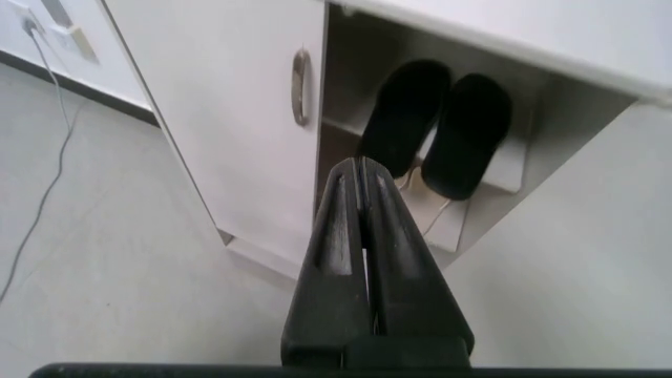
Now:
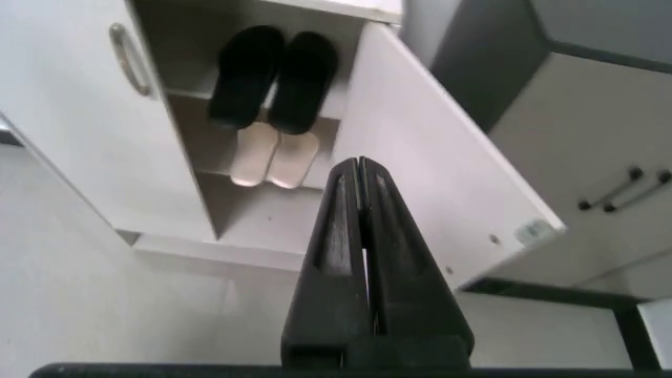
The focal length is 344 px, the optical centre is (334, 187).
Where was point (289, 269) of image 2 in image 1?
hidden
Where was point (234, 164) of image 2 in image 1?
hidden
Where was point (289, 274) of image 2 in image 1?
hidden
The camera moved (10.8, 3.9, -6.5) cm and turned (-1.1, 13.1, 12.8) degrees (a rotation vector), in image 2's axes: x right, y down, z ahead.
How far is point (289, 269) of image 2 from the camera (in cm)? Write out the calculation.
In image 1: hidden, so can't triangulate
Depth ≈ 99.6 cm
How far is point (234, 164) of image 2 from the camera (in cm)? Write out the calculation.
In image 1: hidden, so can't triangulate
Depth ≈ 70.4 cm
